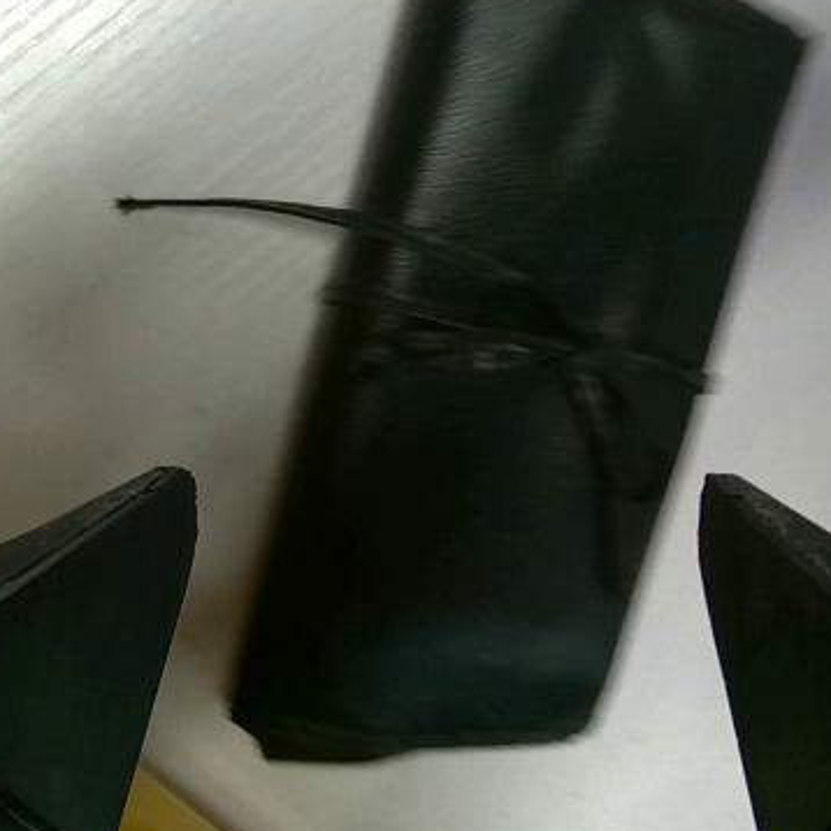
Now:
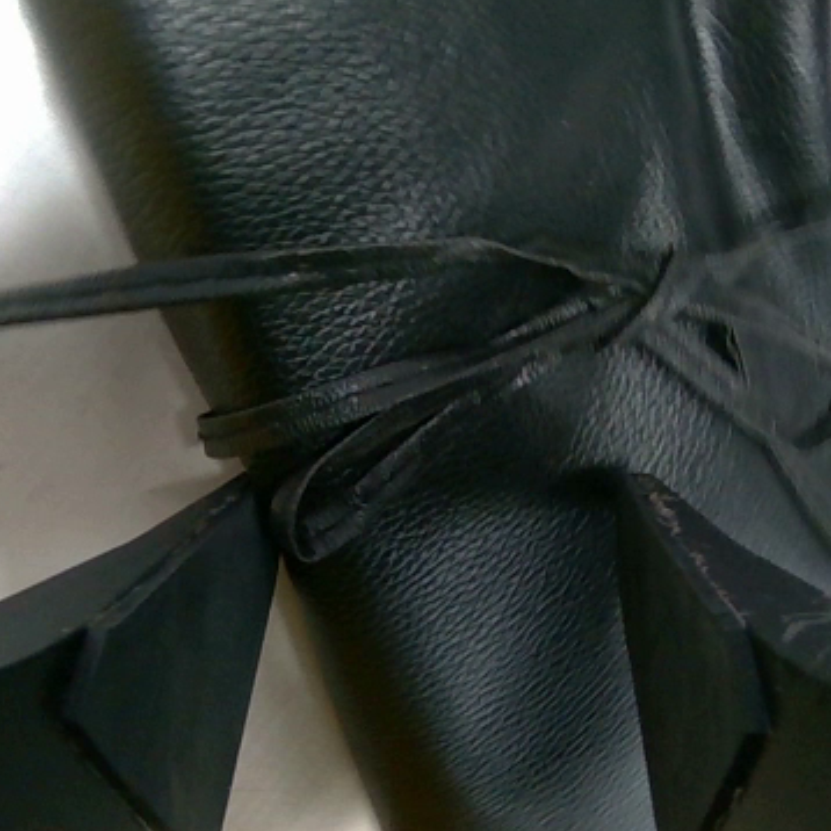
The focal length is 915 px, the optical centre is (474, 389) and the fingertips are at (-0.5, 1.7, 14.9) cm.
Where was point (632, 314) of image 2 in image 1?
[570, 355]
